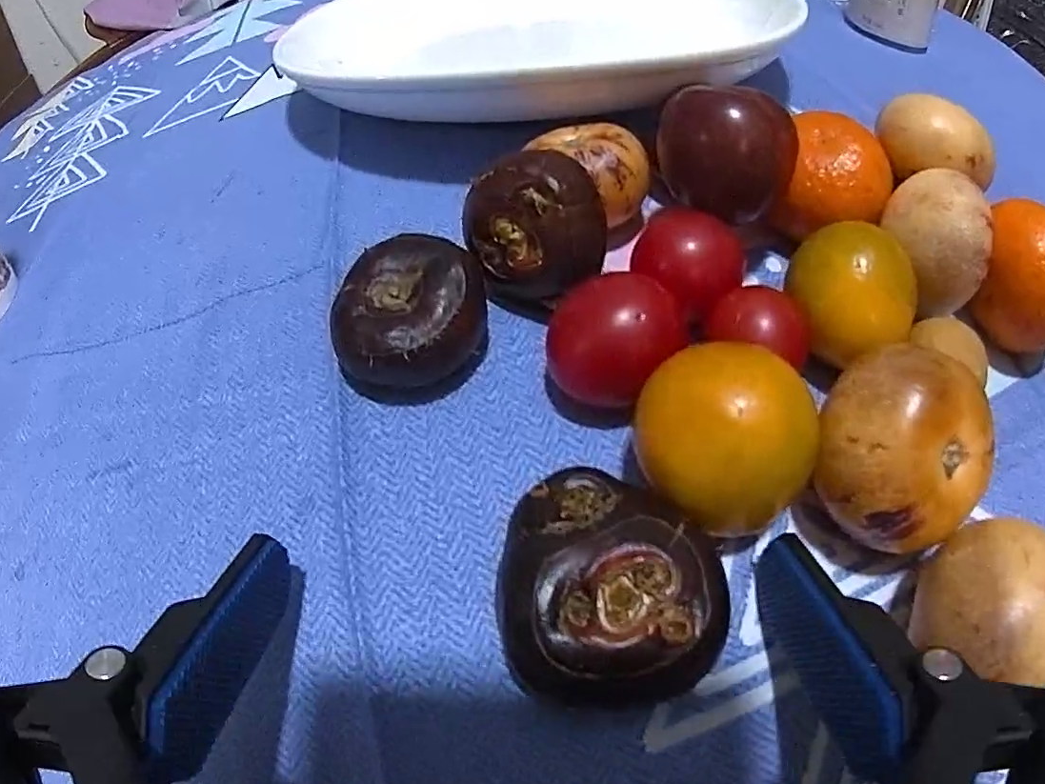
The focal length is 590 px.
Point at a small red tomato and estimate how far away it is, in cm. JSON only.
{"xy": [613, 326], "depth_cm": 12.5}
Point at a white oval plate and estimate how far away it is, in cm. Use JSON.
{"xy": [566, 30], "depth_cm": 27.3}
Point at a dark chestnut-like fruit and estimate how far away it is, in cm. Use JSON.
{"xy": [613, 593], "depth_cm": 9.5}
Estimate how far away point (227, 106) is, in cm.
27.6
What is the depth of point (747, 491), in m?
0.101
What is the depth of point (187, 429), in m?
0.146
